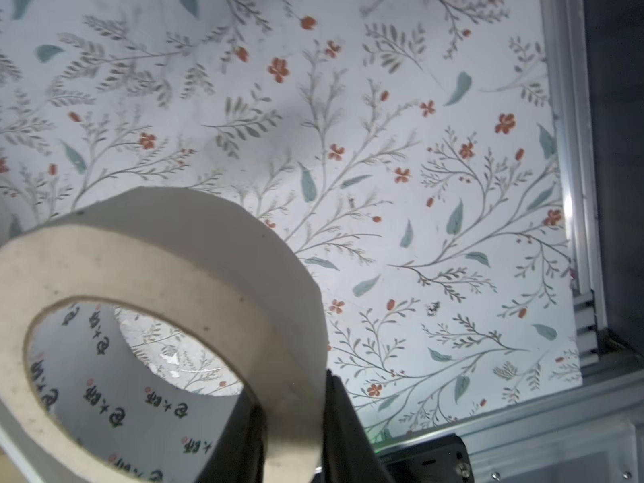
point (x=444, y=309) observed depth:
292 mm
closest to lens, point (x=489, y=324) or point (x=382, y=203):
point (x=382, y=203)
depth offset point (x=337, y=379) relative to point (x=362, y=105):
-145 mm
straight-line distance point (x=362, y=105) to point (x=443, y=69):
72 mm
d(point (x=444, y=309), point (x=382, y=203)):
124 mm
